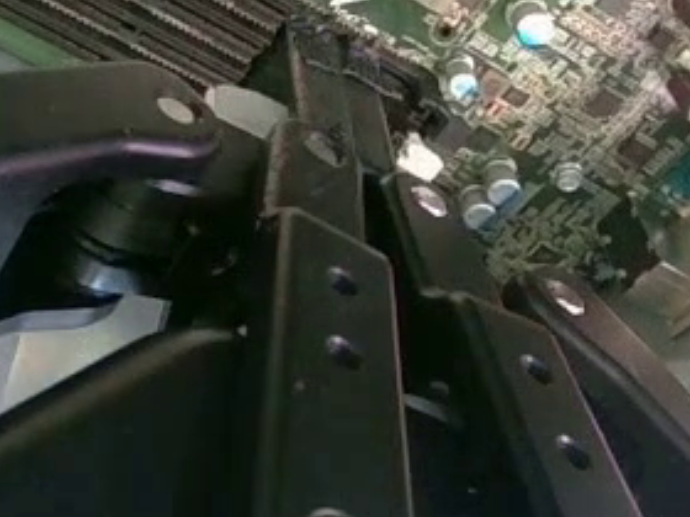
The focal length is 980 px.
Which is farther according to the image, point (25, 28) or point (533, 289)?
point (25, 28)

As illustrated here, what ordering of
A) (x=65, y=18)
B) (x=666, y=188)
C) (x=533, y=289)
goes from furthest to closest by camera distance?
(x=666, y=188) → (x=65, y=18) → (x=533, y=289)

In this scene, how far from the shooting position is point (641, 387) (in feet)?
0.367

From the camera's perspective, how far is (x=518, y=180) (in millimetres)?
244

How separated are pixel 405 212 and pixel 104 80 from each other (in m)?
0.040

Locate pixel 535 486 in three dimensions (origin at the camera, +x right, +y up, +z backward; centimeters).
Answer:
(1.5, -1.8, -8.2)

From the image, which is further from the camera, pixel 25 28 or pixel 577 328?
pixel 25 28

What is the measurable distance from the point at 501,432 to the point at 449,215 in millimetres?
44

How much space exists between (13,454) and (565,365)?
5.7 cm

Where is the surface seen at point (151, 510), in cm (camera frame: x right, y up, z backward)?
(-1.3, -1.7, -6.9)

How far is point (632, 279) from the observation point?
239 mm

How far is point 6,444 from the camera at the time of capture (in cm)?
6.7

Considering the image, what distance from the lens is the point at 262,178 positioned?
0.112m

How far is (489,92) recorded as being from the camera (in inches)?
8.90

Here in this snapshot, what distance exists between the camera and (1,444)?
2.64 inches

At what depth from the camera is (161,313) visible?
112 millimetres

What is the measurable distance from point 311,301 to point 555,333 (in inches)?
1.50

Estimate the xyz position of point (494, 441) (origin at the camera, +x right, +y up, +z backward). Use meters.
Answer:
(0.013, -0.016, -0.088)

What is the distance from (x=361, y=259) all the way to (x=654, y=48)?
0.494 ft

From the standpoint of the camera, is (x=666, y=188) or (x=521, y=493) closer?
(x=521, y=493)

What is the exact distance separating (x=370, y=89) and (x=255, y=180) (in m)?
0.040

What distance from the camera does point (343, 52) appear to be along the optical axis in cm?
15.4

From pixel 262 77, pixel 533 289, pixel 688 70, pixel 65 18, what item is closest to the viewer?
pixel 533 289
